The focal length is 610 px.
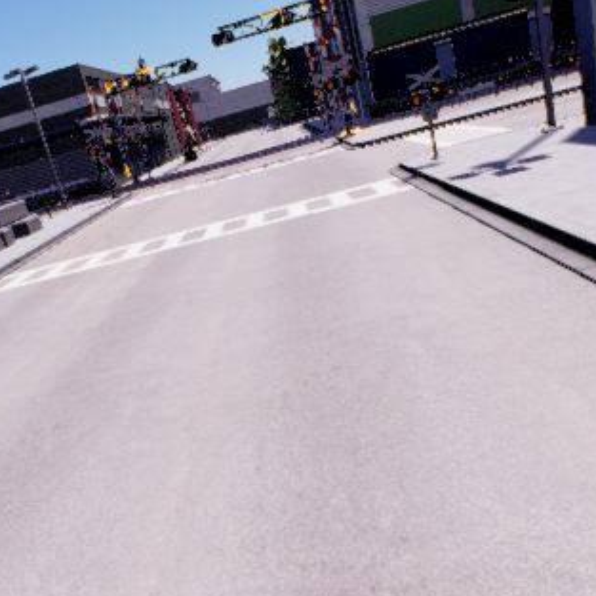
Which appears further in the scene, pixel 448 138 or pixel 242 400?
pixel 448 138

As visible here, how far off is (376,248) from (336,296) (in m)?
2.77

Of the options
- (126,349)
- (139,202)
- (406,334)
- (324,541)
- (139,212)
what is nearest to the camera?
(324,541)

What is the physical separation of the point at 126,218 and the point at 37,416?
23.5 meters

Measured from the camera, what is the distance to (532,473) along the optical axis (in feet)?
16.6

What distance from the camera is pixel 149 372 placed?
29.3 feet

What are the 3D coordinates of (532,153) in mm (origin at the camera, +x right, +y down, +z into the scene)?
(6275, -3953, 17645)

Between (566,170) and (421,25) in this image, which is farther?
(421,25)

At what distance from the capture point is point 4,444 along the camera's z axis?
7.58m

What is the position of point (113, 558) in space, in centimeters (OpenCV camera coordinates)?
(-157, 221, 498)

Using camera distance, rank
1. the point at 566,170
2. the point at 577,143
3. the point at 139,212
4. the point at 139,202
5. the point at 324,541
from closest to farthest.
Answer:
the point at 324,541, the point at 566,170, the point at 577,143, the point at 139,212, the point at 139,202

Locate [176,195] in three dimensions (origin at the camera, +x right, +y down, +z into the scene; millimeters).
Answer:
(-7372, -6120, 35683)

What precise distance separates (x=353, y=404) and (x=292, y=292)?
15.5 feet

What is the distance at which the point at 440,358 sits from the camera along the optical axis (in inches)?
288

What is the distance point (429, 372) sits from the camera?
7.06 meters

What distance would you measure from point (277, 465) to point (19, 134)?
54597 millimetres

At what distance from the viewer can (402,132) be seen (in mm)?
34269

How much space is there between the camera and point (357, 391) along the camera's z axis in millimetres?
6980

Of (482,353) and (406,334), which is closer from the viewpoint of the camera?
(482,353)

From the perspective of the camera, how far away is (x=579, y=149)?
54.0ft

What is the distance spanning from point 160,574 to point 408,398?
3.12 meters

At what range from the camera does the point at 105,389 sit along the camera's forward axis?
8.67m

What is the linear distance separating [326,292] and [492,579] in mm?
6958
